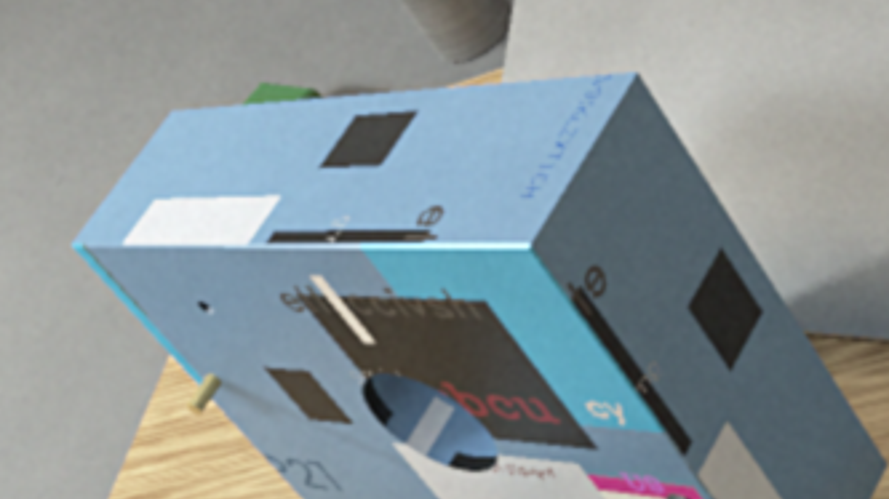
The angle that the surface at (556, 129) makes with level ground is 0 degrees.
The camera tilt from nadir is 58 degrees.
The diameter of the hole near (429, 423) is 3.6 cm.
